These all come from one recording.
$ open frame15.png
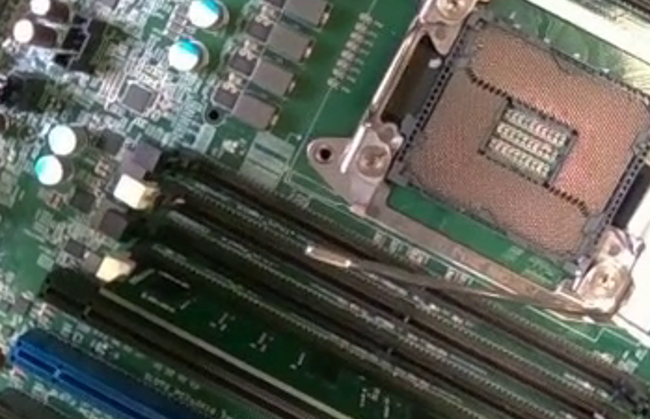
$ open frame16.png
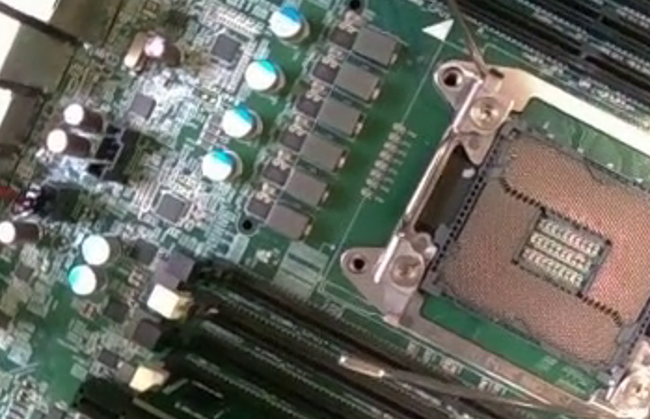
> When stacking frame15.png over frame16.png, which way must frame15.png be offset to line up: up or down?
down
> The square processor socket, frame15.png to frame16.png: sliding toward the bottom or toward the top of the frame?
toward the bottom
